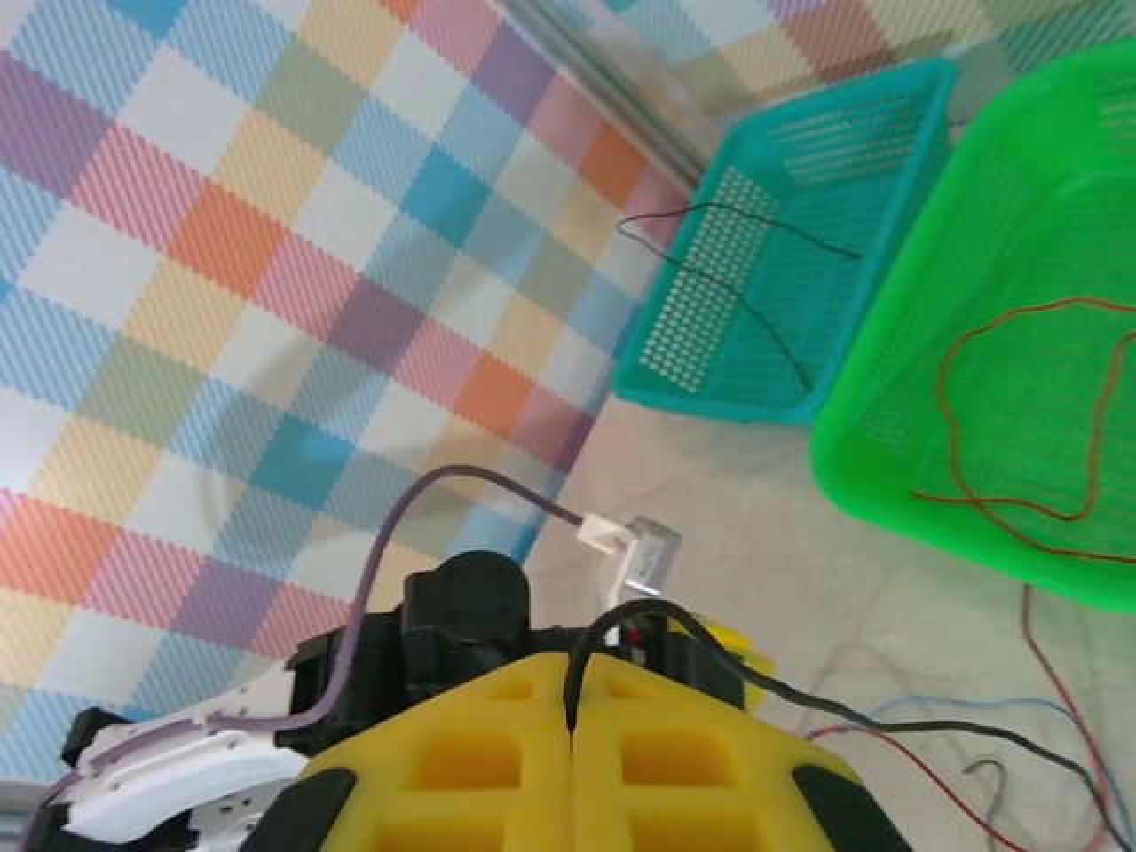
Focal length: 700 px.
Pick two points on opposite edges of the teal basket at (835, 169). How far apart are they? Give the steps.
Physical size ≈ 35.5 cm
Edges: (699, 415), (874, 73)
Size in the image = √((874 − 699)² + (415 − 73)²) = 384 px
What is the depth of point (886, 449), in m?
0.541
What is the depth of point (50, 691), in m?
0.687
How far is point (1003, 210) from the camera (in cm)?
55.0
